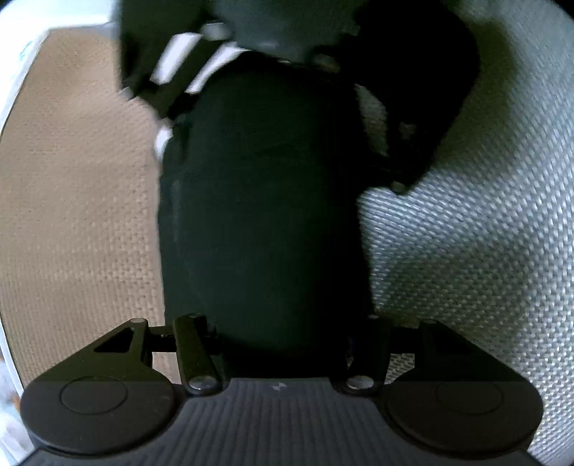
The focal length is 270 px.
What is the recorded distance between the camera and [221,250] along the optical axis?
11.2 cm

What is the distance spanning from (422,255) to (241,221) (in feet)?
0.27

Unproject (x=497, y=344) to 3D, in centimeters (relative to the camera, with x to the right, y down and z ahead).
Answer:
(9.1, 4.3, 8.5)

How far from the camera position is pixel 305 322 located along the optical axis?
10.6cm

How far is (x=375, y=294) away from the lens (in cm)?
13.5

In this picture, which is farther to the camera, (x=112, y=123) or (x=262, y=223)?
(x=112, y=123)

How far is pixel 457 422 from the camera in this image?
0.04 metres

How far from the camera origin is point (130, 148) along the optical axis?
0.36m

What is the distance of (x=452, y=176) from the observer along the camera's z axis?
0.10 metres

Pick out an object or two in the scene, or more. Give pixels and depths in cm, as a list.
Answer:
- tan woven mat (79,201): 36.3 cm
- grey woven mat (466,269): 9.7 cm

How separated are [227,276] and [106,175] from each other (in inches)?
15.08

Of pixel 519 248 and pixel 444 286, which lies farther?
pixel 444 286

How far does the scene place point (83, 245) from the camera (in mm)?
357

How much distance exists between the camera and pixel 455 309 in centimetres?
10.1

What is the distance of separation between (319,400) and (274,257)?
6.1 cm

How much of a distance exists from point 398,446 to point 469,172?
0.10m

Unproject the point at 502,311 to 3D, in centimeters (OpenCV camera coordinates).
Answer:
(9.0, 2.8, 8.4)

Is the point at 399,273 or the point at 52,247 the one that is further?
the point at 52,247
